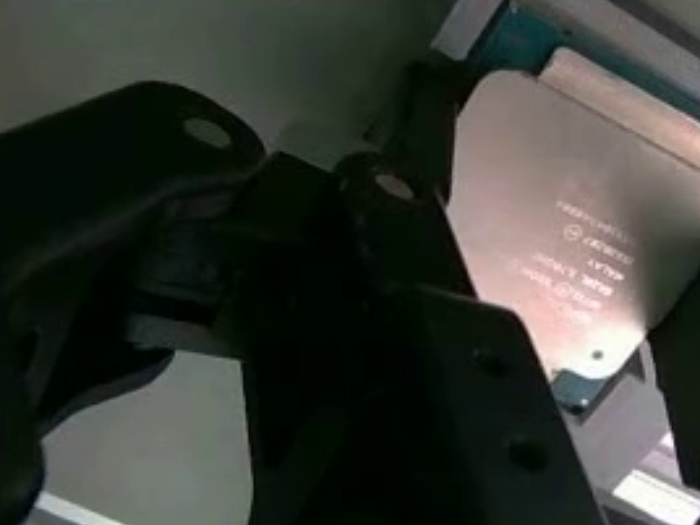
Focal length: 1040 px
what's the real distance the surface at x=560, y=333 to the surface at x=432, y=215 Answer: 5.0cm
what's the real distance the surface at x=194, y=158 to the surface at x=549, y=424 Answer: 4.5cm
what's the real distance the surface at x=312, y=66 to the surface at x=92, y=14 Answer: 3.1cm
Say the depth of the surface at x=432, y=215. Answer: 10.9cm
Check if the surface at x=194, y=158 is closer to camera than the surface at x=92, y=14. Yes or no? Answer: yes
Could you estimate how far the surface at x=549, y=424 is from the camera? Answer: 8.2cm
At what distance from the camera does the surface at x=312, y=66 appear? Answer: 15.2cm
Work out how far the surface at x=560, y=333 is from the camera's viewpoint. Answer: 15.1cm
